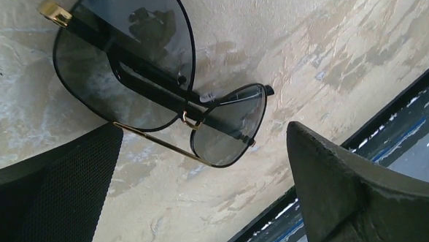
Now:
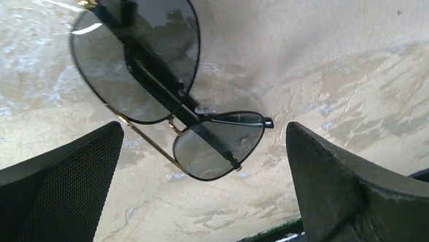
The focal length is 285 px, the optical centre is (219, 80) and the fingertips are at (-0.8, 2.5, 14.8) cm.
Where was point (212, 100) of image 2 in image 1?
[211, 85]
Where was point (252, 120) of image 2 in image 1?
[252, 92]
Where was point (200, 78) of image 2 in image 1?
[196, 66]
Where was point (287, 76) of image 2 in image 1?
[276, 38]
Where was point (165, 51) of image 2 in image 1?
[152, 48]
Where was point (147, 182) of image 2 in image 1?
[165, 189]
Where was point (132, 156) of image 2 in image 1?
[143, 168]
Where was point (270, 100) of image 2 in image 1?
[265, 67]
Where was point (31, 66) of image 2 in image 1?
[7, 111]
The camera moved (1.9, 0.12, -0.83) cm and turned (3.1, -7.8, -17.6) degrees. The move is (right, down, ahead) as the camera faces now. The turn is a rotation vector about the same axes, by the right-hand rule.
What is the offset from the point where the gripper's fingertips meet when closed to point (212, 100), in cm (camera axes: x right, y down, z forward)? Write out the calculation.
Match in image 1: (211, 85)
Lens distortion: small
Without the rotation = (211, 85) rotated by (-3.1, 7.8, 17.6) degrees = (246, 104)
Disparity in x = 246 - 212 = 34 px
Pixels from centre = 246 - 219 = 27 px
Depth = (focal length * move right - pixels from centre * move ahead) / disparity = (285 * 1.9 - 27 * (-0.83)) / 34 = (541.5 - (-22.41)) / 34 = 563.91 / 34 = 16.6 cm
Right of the camera = (x - centre x) * depth / focal length = (212 - 219) * 16.6 / 285 = -0.4 cm
Down from the camera = (y - centre y) * depth / focal length = (100 - 80) * 16.6 / 285 = 1.2 cm
Offset = (right, down, depth) - fingertips = (-0.4, 1.2, 16.6) - (-0.8, 2.5, 14.8) = (0.4, -1.3, 1.8) cm
Between the fingers? no
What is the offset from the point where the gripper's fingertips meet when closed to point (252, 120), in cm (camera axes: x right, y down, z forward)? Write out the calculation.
Match in image 1: (252, 92)
Lens distortion: small
Without the rotation = (252, 92) rotated by (-3.1, 7.8, 17.6) degrees = (284, 124)
Disparity in x = 284 - 252 = 32 px
Pixels from centre = 284 - 219 = 65 px
Depth = (focal length * move right - pixels from centre * move ahead) / disparity = (285 * 1.9 - 65 * (-0.83)) / 32 = (541.5 - (-53.95)) / 32 = 595.45 / 32 = 18.6 cm
Right of the camera = (x - centre x) * depth / focal length = (252 - 219) * 18.6 / 285 = 2.2 cm
Down from the camera = (y - centre y) * depth / focal length = (120 - 80) * 18.6 / 285 = 2.6 cm
Offset = (right, down, depth) - fingertips = (2.2, 2.6, 18.6) - (-0.8, 2.5, 14.8) = (3.0, 0.1, 3.8) cm
Between the fingers? no
